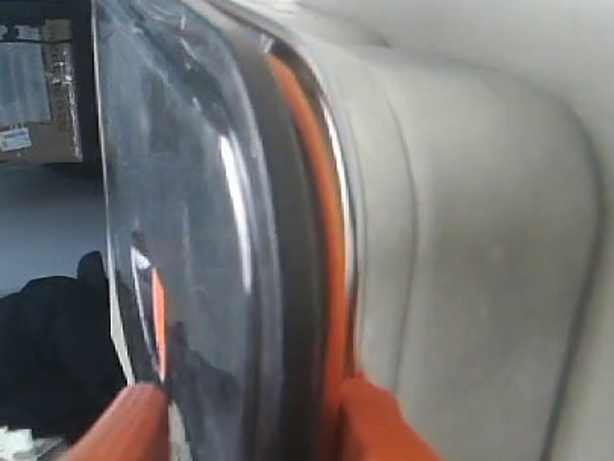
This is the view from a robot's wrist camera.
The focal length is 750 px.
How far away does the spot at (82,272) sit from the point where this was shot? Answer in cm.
133.6 centimetres.
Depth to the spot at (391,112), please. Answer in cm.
13.5 centimetres.
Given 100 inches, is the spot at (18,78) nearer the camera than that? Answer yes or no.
Yes.
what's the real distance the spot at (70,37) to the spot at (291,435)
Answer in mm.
1903 millimetres.
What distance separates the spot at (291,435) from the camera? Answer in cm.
11.0 centimetres.
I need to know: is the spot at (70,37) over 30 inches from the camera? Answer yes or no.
Yes.
